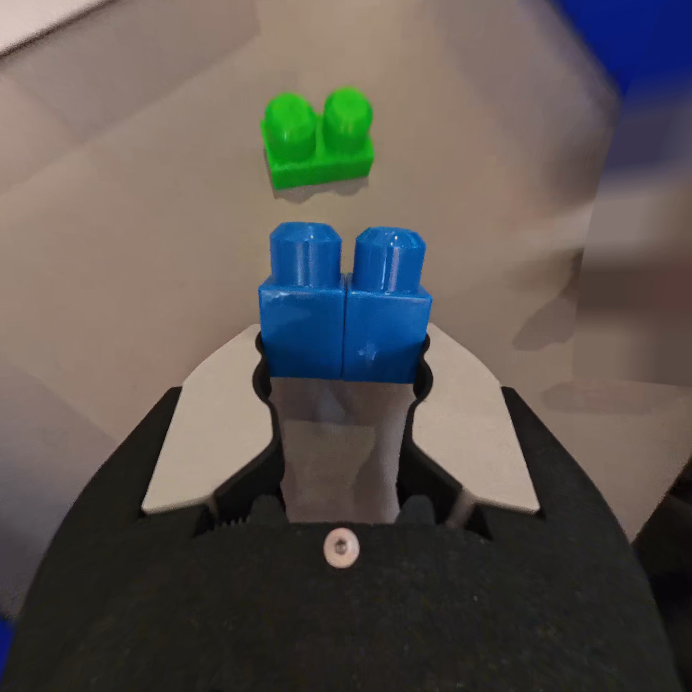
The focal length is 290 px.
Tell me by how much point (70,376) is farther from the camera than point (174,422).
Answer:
80 mm
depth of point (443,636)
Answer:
40 mm
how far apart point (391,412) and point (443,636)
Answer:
142 mm
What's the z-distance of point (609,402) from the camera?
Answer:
205 mm
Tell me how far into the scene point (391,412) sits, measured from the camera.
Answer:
181 mm
